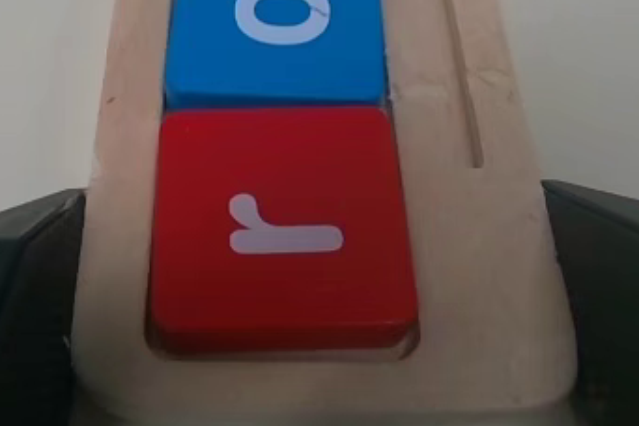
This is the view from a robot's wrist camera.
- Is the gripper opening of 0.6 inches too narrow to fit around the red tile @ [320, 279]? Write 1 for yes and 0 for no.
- 1
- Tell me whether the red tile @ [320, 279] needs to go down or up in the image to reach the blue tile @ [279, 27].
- up
